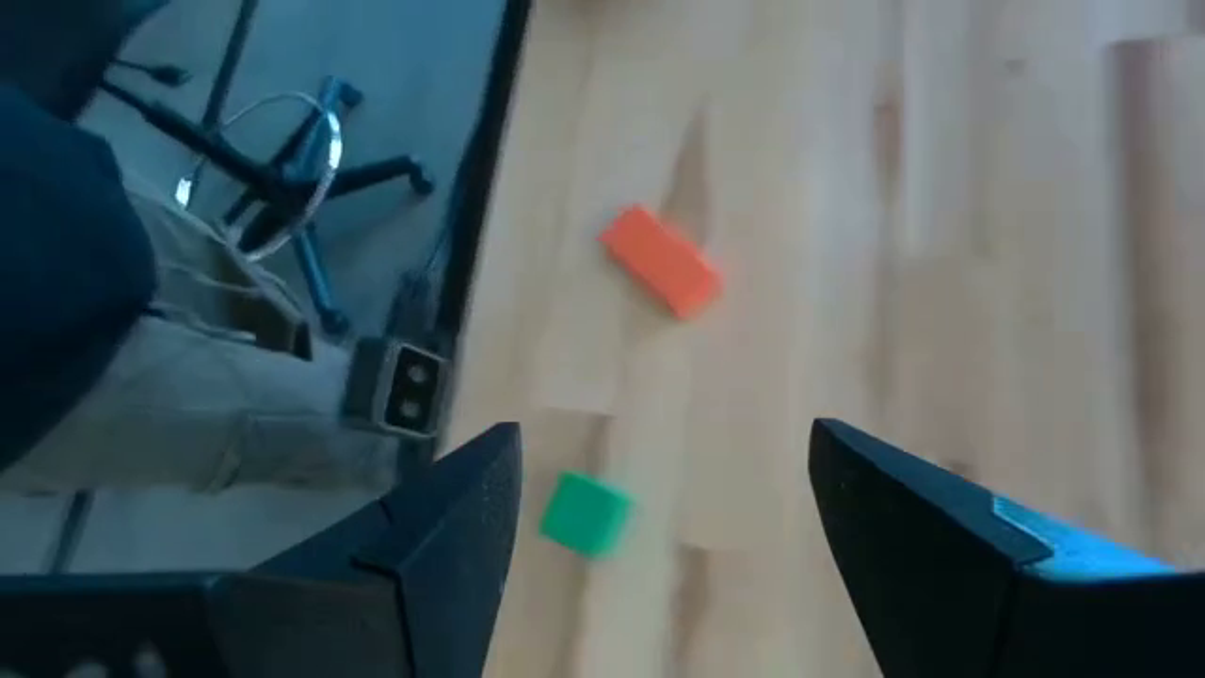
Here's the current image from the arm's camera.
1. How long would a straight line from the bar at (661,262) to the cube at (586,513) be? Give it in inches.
5.0
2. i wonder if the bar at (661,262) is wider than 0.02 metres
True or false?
true
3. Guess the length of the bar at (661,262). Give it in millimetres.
67
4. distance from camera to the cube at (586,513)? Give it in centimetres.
27.1
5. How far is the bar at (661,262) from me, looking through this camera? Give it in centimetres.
31.1
